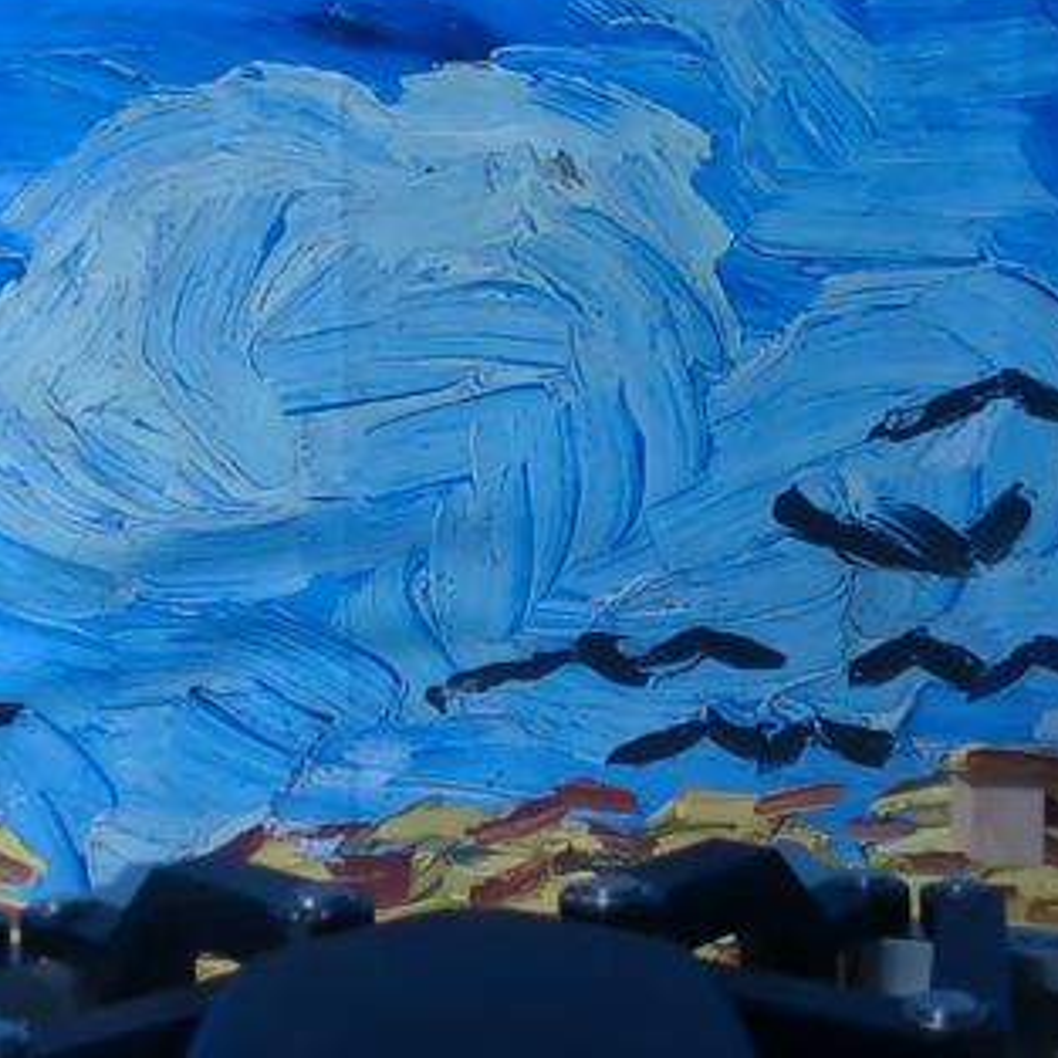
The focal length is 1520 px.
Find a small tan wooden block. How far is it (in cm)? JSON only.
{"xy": [998, 806], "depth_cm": 41.4}
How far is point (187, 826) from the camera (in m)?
0.426
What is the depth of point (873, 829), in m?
0.429
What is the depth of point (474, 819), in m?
0.428
